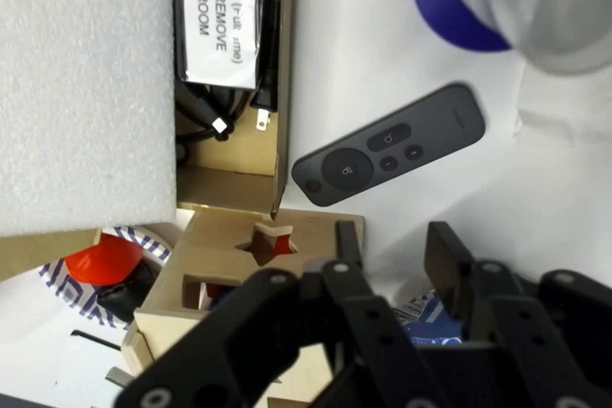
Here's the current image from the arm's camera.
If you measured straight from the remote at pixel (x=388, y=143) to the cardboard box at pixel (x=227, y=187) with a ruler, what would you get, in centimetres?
Best guess: 12.5 centimetres.
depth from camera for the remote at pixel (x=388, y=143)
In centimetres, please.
It's roughly 30.2 centimetres from the lens.
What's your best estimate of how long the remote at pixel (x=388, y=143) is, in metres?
Looks like 0.141 metres.
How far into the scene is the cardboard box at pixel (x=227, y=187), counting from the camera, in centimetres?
Approximately 32.3 centimetres.
